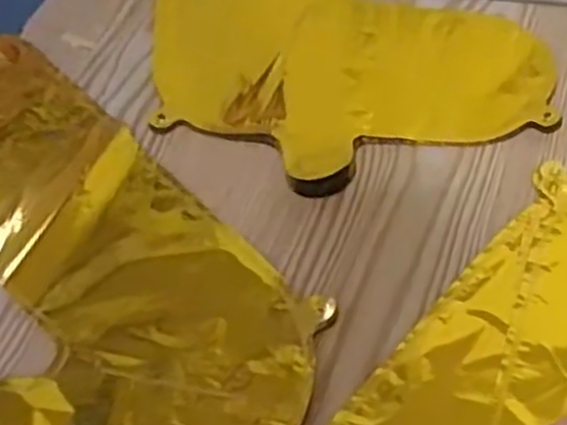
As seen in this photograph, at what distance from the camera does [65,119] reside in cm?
50.4

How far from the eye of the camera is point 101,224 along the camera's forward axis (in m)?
0.45

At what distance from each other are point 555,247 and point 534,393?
82mm

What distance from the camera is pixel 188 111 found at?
48.9 centimetres

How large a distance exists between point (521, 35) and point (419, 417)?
0.858 ft

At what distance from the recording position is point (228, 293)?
413 millimetres

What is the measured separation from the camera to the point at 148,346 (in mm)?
404

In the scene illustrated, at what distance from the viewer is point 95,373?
0.40 meters

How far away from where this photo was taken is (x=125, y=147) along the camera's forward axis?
1.590ft

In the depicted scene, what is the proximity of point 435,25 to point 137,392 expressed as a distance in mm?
291

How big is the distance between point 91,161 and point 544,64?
11.09 inches

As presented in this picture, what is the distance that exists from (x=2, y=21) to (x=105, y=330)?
0.37m

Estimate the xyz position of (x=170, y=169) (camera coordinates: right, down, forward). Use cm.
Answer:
(-6.3, -2.7, 47.4)

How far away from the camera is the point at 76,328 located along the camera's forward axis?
41.7 centimetres

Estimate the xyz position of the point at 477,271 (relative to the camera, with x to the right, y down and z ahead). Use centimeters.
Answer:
(10.2, 3.1, 38.9)

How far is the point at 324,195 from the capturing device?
43.5 cm

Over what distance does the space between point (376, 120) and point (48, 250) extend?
194 mm

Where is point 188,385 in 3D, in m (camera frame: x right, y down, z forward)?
(-0.041, 0.082, 0.386)
